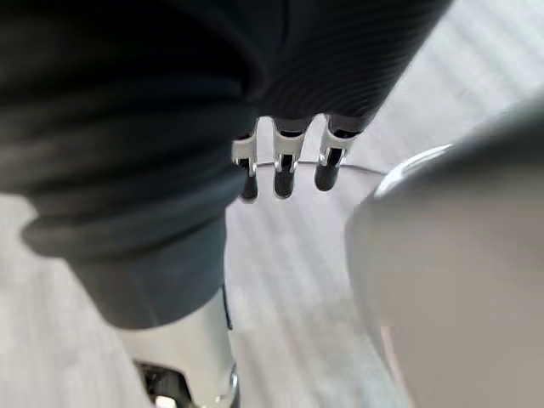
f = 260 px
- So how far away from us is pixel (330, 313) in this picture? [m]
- About 0.59 metres.
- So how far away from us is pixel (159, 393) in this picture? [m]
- About 0.07 metres.
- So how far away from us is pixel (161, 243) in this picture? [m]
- About 0.06 metres.
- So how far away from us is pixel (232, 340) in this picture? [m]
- About 0.67 metres.
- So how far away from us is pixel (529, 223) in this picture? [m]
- About 0.14 metres.
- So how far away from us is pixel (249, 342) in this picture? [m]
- About 0.65 metres.
